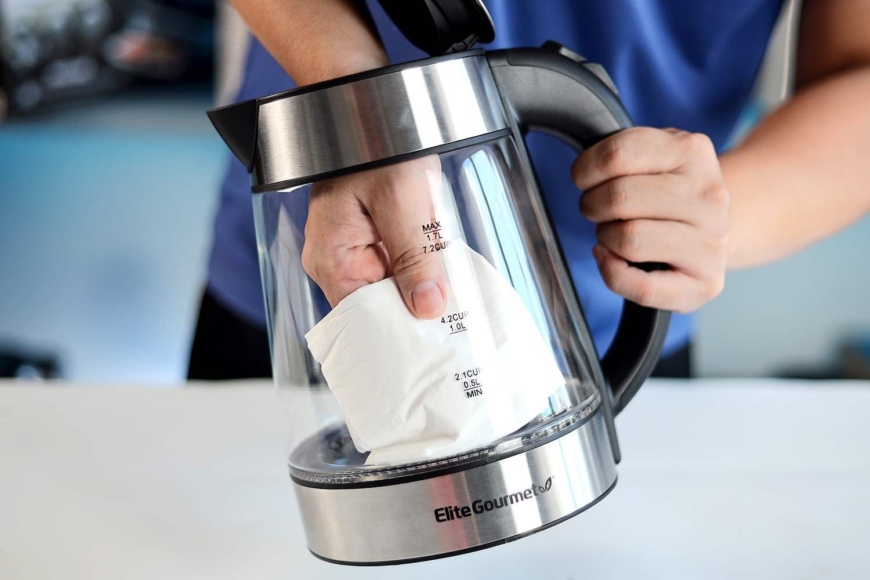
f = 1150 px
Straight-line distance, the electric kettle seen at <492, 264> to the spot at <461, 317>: 3.7 cm.
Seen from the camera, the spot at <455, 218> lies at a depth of 51.3 cm.
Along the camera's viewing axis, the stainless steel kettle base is 50.6 cm out.
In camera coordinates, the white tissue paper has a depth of 48.9 cm.
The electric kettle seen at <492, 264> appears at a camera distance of 52.2 cm.
